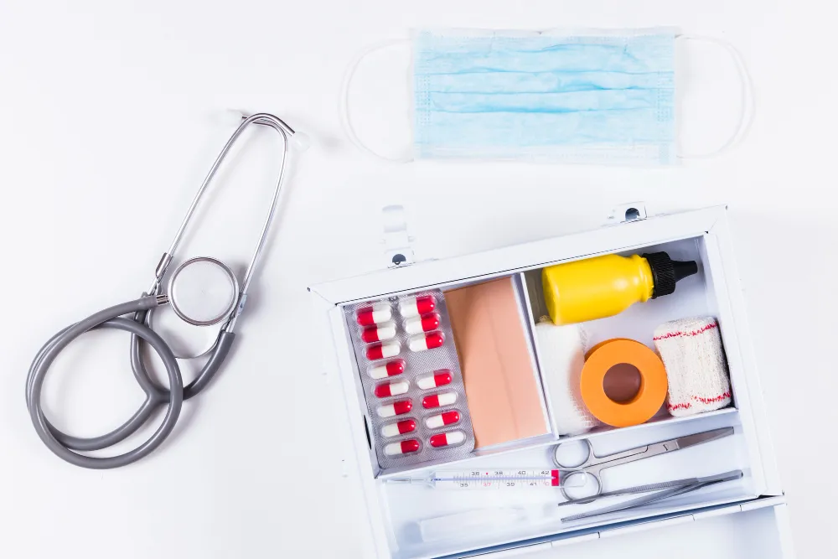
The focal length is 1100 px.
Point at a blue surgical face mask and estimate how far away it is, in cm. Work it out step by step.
Pixel: (546, 96)
Opposite edges: (345, 93), (747, 96)
Apparent size = √((747 - 345)² + (96 - 93)²) = 402 px
Real size ≈ 27.7 cm
Depth = focal length · real size / apparent size = 1100 · 27.7 / 402 = 75.8 cm
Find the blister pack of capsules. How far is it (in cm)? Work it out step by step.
Pixel: (411, 379)
Opposite edges: (391, 298), (430, 459)
Apparent size = √((430 - 391)² + (459 - 298)²) = 166 px
Real size ≈ 10.2 cm
Depth = focal length · real size / apparent size = 1100 · 10.2 / 166 = 67.6 cm
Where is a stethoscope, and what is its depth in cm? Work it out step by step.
Pixel: (189, 304)
Opposite edges: (69, 460), (297, 136)
Apparent size = √((297 - 69)² + (460 - 136)²) = 396 px
Real size ≈ 26.3 cm
Depth = focal length · real size / apparent size = 1100 · 26.3 / 396 = 73.1 cm
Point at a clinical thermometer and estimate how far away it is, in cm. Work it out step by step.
Pixel: (493, 479)
Opposite edges: (384, 479), (583, 479)
Apparent size = 583 - 384 = 199 px
Real size ≈ 12.6 cm
Depth = focal length · real size / apparent size = 1100 · 12.6 / 199 = 69.6 cm
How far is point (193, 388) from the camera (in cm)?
74.1
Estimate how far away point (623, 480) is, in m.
0.69
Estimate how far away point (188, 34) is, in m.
0.76
